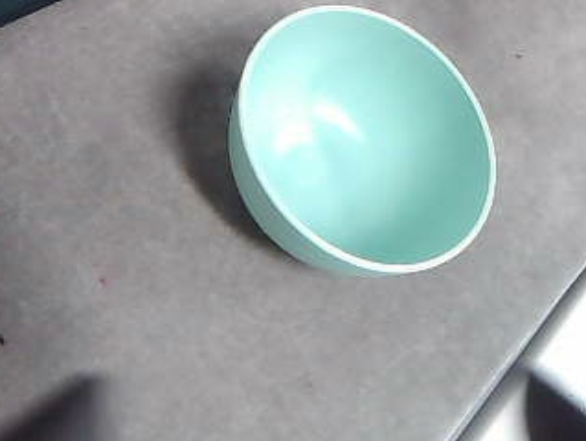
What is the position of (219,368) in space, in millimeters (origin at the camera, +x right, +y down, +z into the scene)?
(-29, 59, 336)

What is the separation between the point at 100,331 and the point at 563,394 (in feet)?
0.747

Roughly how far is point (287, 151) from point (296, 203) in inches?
1.04

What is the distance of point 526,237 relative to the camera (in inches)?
17.02

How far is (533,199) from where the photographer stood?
0.444 m

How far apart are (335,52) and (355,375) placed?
14.6 centimetres

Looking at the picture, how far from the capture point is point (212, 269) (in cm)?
35.0

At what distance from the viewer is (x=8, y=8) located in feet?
1.136

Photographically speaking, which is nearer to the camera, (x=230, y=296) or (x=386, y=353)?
(x=230, y=296)

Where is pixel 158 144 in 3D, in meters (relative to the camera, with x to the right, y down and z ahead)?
(-0.058, -0.033, 0.360)

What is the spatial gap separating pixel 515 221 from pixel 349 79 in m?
0.118

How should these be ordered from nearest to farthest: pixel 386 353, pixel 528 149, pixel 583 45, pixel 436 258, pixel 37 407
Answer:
pixel 37 407, pixel 436 258, pixel 386 353, pixel 528 149, pixel 583 45

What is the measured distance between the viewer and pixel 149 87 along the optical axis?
36.8cm

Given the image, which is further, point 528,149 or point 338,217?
point 528,149

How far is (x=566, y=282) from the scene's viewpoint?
433 millimetres

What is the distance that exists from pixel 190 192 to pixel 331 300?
7.9 centimetres

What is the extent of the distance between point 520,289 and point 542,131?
101mm

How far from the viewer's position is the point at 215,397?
332 millimetres

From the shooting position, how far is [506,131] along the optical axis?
1.488 ft

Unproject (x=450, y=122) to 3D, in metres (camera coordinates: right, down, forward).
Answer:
(0.074, -0.046, 0.389)

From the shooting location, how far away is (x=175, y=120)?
0.368 meters

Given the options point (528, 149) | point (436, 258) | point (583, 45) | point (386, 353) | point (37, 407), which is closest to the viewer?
point (37, 407)

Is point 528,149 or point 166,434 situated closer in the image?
point 166,434
